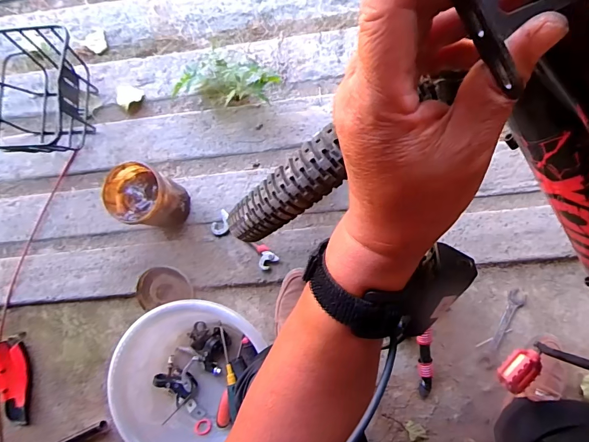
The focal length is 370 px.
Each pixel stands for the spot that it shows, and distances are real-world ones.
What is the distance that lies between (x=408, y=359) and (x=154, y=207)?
2.103ft

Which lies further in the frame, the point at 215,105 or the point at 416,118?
the point at 215,105

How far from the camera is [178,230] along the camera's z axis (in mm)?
934

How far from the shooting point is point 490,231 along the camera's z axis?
0.74 metres

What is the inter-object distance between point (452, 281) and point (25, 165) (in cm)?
115.4

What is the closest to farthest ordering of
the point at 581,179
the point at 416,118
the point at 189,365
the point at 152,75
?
the point at 416,118 < the point at 581,179 < the point at 189,365 < the point at 152,75

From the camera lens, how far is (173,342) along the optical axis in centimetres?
91.6

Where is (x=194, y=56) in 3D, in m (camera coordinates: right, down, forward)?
(-0.228, -0.389, 0.982)

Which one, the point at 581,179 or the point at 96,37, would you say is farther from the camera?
the point at 96,37

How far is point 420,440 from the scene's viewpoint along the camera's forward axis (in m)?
0.74

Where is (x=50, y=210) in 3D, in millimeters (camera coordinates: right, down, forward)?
(-626, -18, 1080)

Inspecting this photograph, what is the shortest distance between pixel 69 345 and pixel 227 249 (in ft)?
1.73

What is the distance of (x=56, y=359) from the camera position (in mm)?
1055

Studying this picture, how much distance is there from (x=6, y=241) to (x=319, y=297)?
1.21m

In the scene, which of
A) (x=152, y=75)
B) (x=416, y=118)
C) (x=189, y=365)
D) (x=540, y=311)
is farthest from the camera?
(x=152, y=75)

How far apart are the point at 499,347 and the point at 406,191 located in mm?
718

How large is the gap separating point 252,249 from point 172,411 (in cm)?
43.1

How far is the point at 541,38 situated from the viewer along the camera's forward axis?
143 millimetres

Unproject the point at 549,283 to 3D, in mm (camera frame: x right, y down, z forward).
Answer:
(555, 134, 720)

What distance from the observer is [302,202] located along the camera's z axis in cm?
41.9

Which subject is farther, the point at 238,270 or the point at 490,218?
the point at 238,270

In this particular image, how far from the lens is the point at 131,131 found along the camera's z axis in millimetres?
1012

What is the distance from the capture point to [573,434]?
17.47 inches
